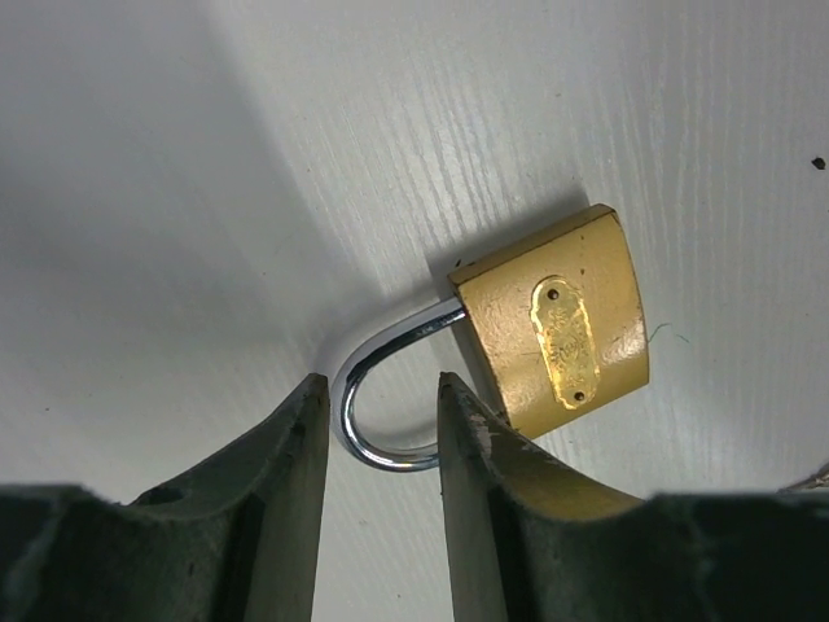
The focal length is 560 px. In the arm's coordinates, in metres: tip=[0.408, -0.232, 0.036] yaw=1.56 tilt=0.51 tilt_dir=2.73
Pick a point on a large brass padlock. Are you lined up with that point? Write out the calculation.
Large brass padlock: pixel (557, 331)
Going straight down, the gripper lands at: (369, 350)
Error right in the picture ≈ 0.054 m
Error up in the picture ≈ 0.007 m
Picture right, in the arm's axes = (cos(yaw), sin(yaw)) = (cos(1.56), sin(1.56)) = (0.011, 1.000)
Picture up, in the arm's axes = (-sin(yaw), cos(yaw)) = (-1.000, 0.011)
Move = error right * picture right + error up * picture up = 0.054 * (0.011, 1.000) + 0.007 * (-1.000, 0.011) = (-0.006, 0.054) m
New position = tip + move = (0.408, -0.232) + (-0.006, 0.054) = (0.402, -0.178) m
Distance to move = sqrt((-0.006)^2 + 0.054^2) = 0.054 m
Lined up (within 0.02 m)? 0.054 >= 0.02, so no
